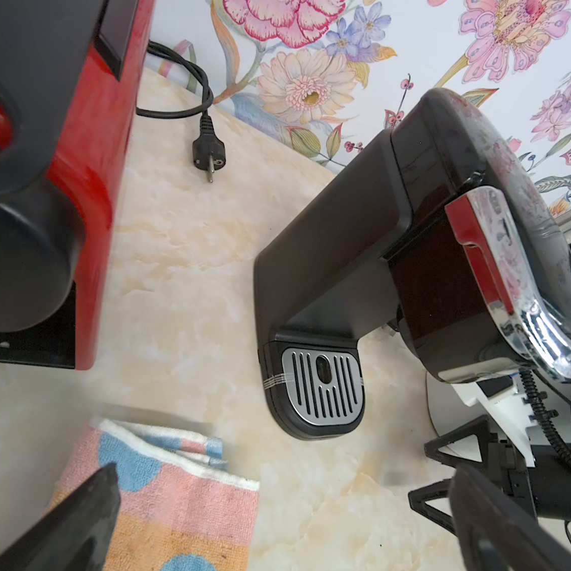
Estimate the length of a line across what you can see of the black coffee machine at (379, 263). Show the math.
Real size ≈ 25.0 cm
Edges: (254, 291), (556, 224)
Size in the image = √((556 - 254)² + (291 - 224)²) = 309 px
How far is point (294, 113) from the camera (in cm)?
51.4
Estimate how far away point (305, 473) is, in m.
0.310
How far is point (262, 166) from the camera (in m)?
0.468
